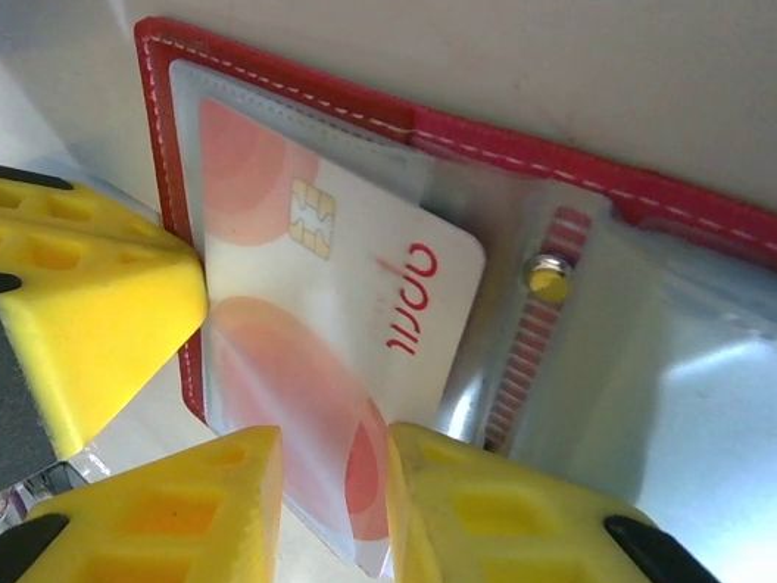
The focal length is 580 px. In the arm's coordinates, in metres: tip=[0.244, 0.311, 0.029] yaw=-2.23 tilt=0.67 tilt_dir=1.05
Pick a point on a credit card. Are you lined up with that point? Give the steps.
Credit card: pixel (330, 321)
Spot straight below the gripper: (365, 422)
Gap right in the picture ≈ -0.008 m
Gap up in the picture ≈ 0.017 m
Picture right, in the arm's axes = (cos(yaw), sin(yaw)) = (cos(-2.23), sin(-2.23)) = (-0.612, -0.790)
Picture up, in the arm's axes = (-sin(yaw), cos(yaw)) = (0.790, -0.612)
Move = gap right · picture right + gap up · picture up = -0.008 · (-0.612, -0.790) + 0.017 · (0.790, -0.612) = (0.018, -0.004) m
Goal = tip + move = (0.244, 0.311) + (0.018, -0.004) = (0.262, 0.307) m
Length of the move = √(0.018² + (-0.004)²) = 0.018 m
Lined up (within 0.02 m)? 0.018 < 0.02, so yes
